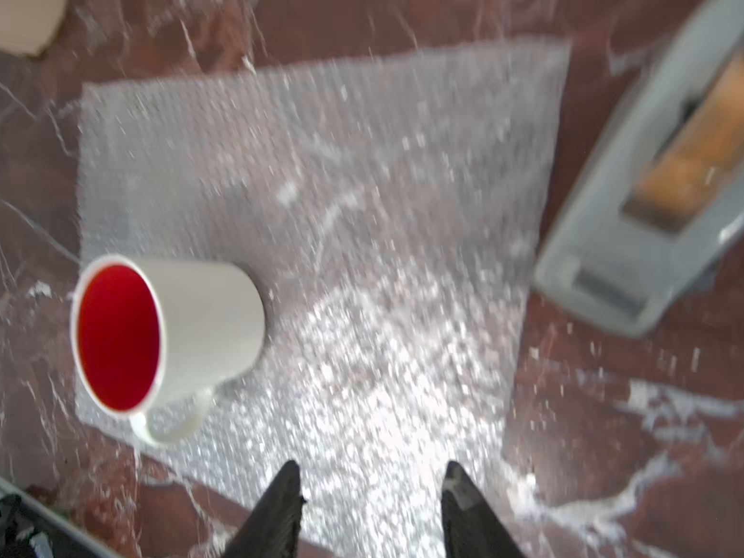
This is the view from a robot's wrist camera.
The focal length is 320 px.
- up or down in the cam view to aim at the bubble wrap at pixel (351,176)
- up
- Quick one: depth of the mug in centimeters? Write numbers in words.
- sixteen centimetres
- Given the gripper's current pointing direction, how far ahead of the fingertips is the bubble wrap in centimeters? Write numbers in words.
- sixteen centimetres
